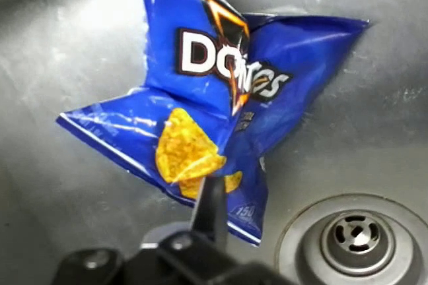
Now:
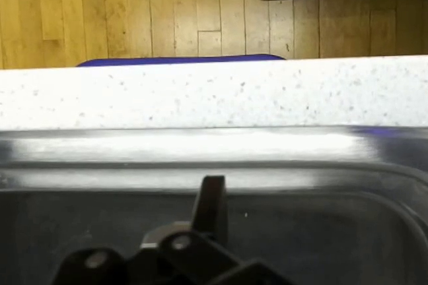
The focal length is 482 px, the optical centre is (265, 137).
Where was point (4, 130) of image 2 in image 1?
out of view
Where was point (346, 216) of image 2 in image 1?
out of view
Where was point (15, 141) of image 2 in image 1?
out of view
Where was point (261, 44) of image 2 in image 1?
out of view
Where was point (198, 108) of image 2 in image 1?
out of view
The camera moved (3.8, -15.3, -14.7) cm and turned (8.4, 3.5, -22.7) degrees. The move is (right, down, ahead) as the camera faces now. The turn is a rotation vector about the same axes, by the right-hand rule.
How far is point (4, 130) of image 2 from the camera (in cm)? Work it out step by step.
Same point in image 1: out of view, so can't triangulate
Estimated depth ~ 31.9 cm
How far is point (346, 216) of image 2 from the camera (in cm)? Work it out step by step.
Same point in image 1: out of view, so can't triangulate
Estimated depth ~ 41.0 cm
